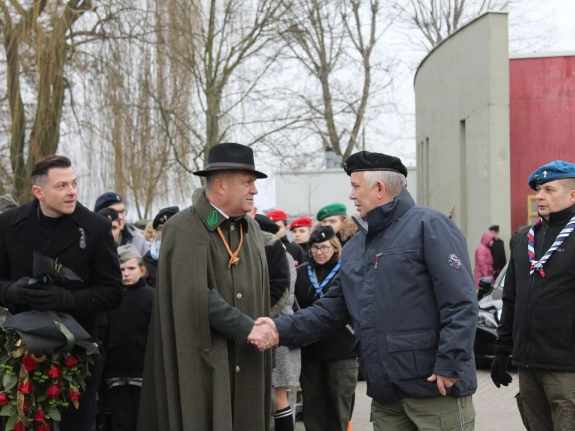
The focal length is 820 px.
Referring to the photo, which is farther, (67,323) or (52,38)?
(52,38)

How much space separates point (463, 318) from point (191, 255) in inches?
63.9

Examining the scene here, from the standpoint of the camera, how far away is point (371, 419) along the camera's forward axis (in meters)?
4.53

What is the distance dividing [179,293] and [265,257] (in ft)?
2.70

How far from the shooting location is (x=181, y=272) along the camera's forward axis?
475 centimetres

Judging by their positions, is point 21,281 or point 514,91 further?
point 514,91

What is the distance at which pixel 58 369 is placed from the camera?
4922 mm

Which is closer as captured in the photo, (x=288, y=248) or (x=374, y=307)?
(x=374, y=307)

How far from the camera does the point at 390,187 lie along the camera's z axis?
14.6ft

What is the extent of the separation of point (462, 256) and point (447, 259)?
5.5 inches

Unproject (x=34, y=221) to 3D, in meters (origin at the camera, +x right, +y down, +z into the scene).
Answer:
(-1.60, 0.04, 5.13)

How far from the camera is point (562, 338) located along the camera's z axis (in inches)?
202

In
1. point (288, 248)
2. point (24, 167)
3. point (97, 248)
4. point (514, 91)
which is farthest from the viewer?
point (514, 91)

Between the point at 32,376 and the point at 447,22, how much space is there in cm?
3846

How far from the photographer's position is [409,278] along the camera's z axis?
422 cm

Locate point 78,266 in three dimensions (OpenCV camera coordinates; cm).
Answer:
(-131, 32, 510)

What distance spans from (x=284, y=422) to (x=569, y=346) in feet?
7.73

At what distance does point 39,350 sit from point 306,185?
29789 mm

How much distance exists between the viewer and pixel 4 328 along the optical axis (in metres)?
4.90

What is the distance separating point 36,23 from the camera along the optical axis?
47.2 feet

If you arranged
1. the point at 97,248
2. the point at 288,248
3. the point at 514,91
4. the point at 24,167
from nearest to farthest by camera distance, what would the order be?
the point at 97,248 → the point at 288,248 → the point at 24,167 → the point at 514,91

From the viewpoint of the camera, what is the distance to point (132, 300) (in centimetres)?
666

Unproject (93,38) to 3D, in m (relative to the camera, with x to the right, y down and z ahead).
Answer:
(-3.67, -3.35, 15.36)
